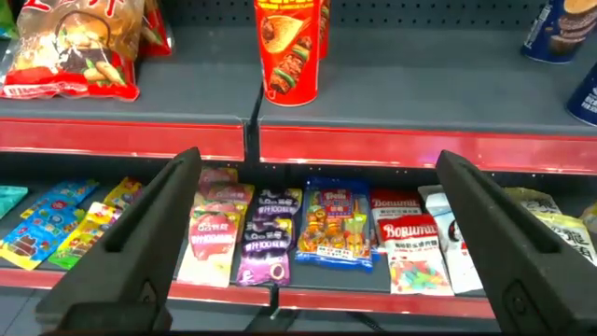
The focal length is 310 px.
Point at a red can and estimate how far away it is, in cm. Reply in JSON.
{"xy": [289, 51], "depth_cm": 31.2}
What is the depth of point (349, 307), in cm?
62.9
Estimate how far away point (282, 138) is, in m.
0.330
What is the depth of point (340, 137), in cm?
32.6
